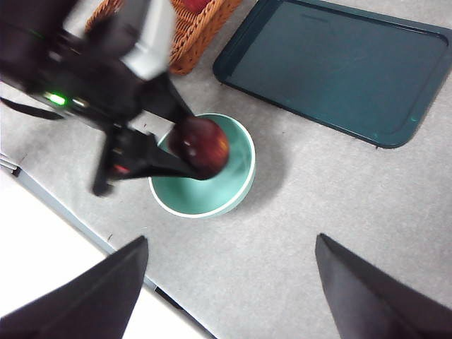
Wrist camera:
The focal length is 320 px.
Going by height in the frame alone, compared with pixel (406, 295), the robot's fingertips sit higher.
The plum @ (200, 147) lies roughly 0.171 metres from the fingertips.
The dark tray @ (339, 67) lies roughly 0.335 metres from the fingertips.
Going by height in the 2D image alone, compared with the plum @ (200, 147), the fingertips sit lower.
